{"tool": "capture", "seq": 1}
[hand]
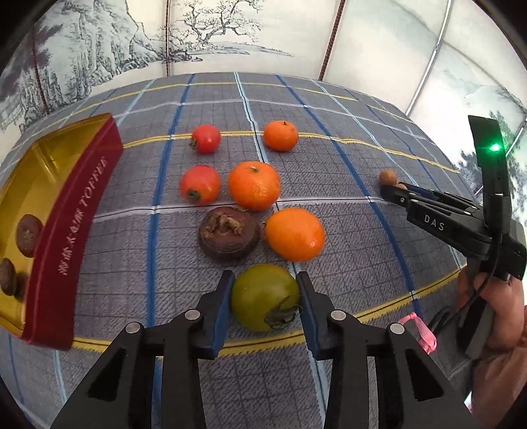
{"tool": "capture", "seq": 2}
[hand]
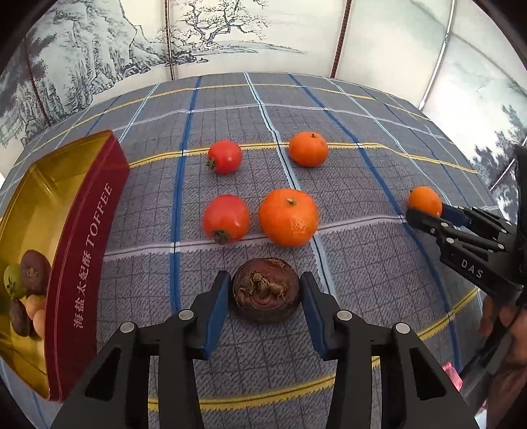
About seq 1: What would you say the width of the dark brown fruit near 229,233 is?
Roughly 41mm.

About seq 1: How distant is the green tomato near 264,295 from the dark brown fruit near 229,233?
roughly 46mm

